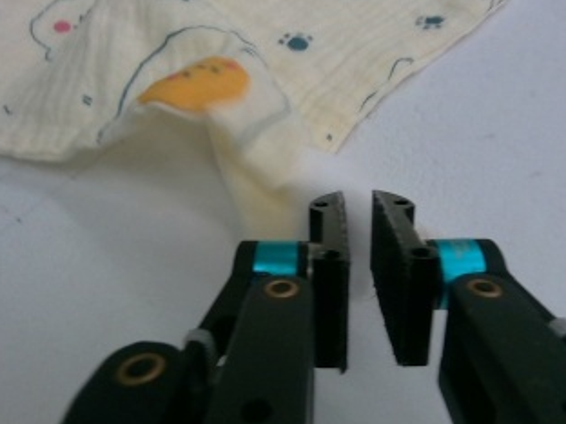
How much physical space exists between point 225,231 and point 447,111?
12.0 cm

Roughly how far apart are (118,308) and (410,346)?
0.329 ft

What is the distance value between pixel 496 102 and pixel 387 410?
0.15m

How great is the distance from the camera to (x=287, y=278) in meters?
0.07

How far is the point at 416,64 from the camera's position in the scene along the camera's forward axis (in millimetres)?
198

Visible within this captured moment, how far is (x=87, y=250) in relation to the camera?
147mm

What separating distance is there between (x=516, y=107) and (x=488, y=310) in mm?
164

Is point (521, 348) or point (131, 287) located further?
point (131, 287)

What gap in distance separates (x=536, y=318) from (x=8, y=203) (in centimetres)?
17.4

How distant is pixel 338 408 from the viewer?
122mm

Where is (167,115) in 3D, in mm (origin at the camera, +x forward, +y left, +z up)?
(153, 43, 37)

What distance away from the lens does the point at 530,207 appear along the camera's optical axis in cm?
15.7

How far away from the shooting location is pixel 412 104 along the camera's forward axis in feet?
0.60

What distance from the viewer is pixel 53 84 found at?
178mm

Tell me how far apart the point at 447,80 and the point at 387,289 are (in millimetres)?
146

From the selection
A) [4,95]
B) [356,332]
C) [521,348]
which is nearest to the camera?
[521,348]

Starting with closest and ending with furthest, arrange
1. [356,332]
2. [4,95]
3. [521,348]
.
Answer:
[521,348], [356,332], [4,95]

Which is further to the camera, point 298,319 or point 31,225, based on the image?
point 31,225

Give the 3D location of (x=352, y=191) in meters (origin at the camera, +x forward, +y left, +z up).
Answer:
(0.145, -0.026, 0.008)

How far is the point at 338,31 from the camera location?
209 mm

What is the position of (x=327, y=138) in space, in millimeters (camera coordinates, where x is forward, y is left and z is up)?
(173, -20, 32)

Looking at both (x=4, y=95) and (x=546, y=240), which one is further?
(x=4, y=95)

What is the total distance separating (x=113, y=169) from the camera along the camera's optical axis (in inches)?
6.42
